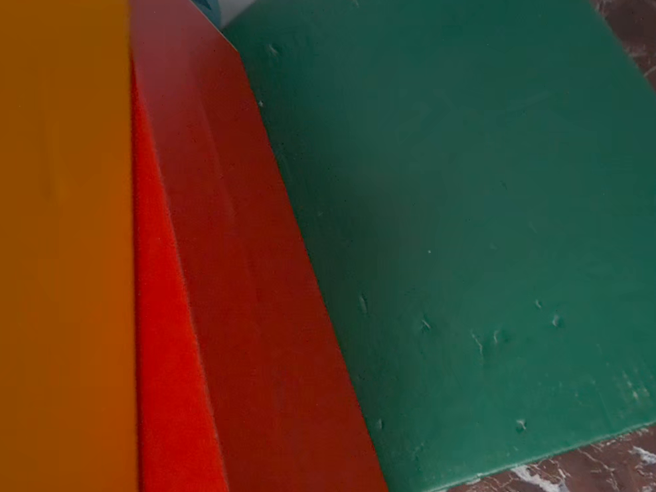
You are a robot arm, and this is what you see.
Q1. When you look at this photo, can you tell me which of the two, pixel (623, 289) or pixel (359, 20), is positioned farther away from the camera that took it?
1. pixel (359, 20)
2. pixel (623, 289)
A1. 1.

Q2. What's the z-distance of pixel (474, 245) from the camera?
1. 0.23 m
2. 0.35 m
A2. 1.

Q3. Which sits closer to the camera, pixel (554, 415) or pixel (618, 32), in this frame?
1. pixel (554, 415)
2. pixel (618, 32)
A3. 1.

